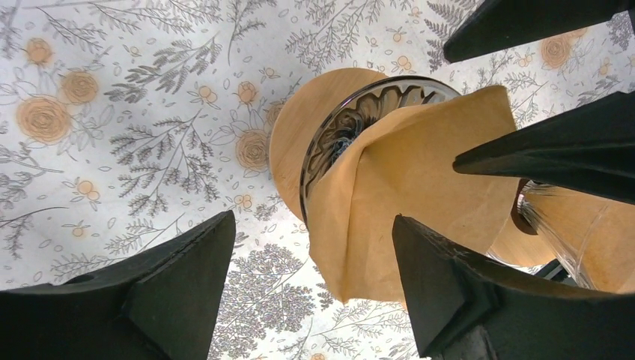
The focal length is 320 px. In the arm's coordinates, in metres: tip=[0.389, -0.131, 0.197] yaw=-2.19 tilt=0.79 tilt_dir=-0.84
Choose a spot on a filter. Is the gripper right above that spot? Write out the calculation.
Filter: pixel (420, 195)
Where the gripper would land: (314, 223)
Error right in the picture: about 0.060 m
Error up in the picture: about 0.010 m
Picture right, in the arm's axes = (cos(yaw), sin(yaw)) = (cos(-2.19), sin(-2.19)) = (-0.580, -0.814)
Picture up, in the arm's axes = (-sin(yaw), cos(yaw)) = (0.814, -0.580)
Move = error right * picture right + error up * picture up = 0.060 * (-0.580, -0.814) + 0.010 * (0.814, -0.580) = (-0.027, -0.055) m
Target = tip + move = (0.389, -0.131) + (-0.027, -0.055) = (0.362, -0.186) m
Distance to move = sqrt((-0.027)^2 + (-0.055)^2) = 0.061 m
Lined up (within 0.02 m)? 0.061 >= 0.02, so no
